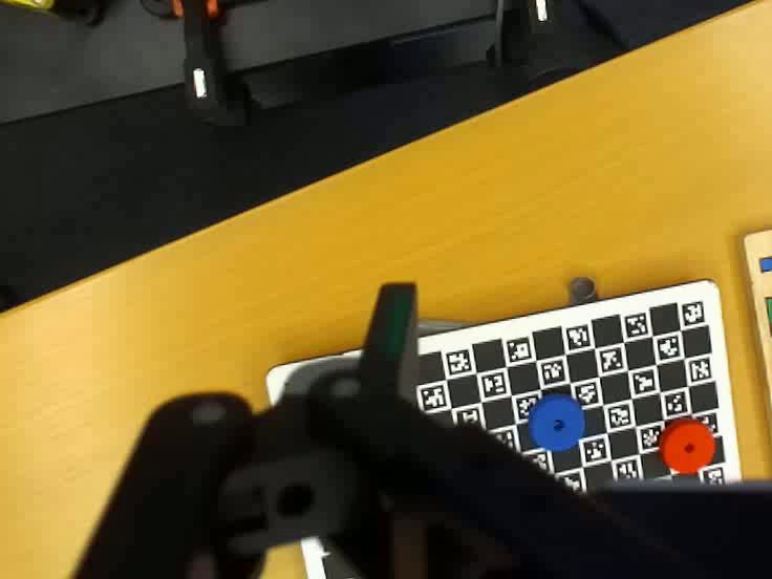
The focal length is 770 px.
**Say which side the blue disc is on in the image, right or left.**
right

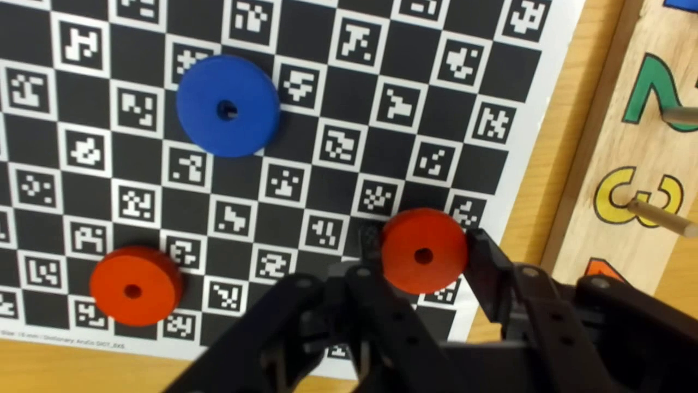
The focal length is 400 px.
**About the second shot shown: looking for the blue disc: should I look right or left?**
left

